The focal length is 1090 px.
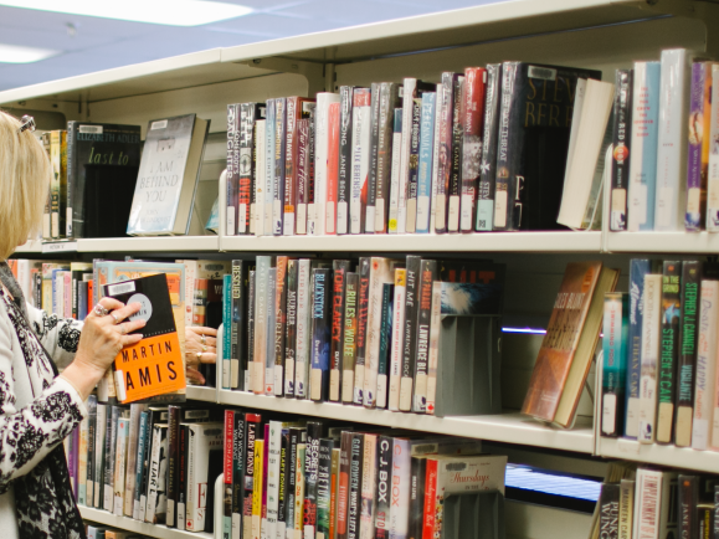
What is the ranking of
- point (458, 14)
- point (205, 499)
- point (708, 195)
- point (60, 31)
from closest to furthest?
point (708, 195)
point (458, 14)
point (205, 499)
point (60, 31)

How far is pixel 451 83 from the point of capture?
187 centimetres

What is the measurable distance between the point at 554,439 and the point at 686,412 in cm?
24

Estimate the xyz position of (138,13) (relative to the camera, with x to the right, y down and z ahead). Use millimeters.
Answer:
(-1100, -1276, 5352)

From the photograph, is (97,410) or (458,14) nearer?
(458,14)

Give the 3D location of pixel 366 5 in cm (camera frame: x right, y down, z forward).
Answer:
(3, -123, 509)

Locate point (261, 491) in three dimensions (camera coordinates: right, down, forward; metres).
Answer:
(-0.20, 0.46, 2.25)

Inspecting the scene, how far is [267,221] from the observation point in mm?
2244

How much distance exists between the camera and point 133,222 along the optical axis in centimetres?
263

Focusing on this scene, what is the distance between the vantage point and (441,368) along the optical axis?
190 centimetres

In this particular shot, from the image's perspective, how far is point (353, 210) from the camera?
2058mm

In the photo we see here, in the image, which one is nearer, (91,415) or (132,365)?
(132,365)

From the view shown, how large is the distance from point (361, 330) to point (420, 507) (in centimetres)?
34

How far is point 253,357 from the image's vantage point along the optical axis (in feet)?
7.43

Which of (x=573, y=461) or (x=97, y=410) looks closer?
(x=573, y=461)

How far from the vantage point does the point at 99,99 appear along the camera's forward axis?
3.24m

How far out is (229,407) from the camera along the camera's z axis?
2507 mm

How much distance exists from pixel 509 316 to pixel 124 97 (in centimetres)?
150

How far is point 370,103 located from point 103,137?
95 cm

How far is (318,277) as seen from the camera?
6.91ft

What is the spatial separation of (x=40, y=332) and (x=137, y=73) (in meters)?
0.66

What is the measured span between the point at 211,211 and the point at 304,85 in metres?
0.40

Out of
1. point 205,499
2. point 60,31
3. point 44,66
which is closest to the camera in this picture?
point 205,499
